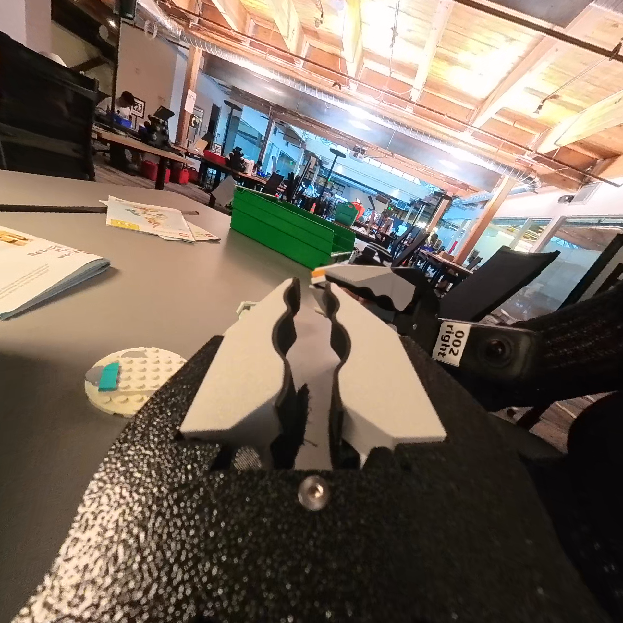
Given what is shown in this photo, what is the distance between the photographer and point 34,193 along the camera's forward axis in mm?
392

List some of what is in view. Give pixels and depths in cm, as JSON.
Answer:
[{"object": "grey table", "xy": [168, 279], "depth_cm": 31.9}]

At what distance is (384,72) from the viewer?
4.80m

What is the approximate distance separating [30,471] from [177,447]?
0.12 m

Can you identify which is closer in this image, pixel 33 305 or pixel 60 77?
pixel 33 305

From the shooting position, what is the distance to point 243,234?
2.163 ft

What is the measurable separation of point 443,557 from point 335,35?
6.32 m

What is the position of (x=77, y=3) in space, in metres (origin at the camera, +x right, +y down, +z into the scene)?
(-4.126, -5.443, 4.613)

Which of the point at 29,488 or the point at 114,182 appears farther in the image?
the point at 114,182

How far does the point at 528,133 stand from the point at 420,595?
22.334 feet

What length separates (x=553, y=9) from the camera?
1.79 m

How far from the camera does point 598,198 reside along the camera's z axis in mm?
4356

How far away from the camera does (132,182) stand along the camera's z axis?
4.07 meters

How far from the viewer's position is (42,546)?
0.10 m

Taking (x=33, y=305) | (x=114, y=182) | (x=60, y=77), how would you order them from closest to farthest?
(x=33, y=305), (x=60, y=77), (x=114, y=182)

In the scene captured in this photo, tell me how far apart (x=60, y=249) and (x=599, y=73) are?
547.4cm

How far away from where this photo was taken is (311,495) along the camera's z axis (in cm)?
5.2

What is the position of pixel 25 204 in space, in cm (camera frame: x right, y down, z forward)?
(-37.9, -14.2, 34.7)
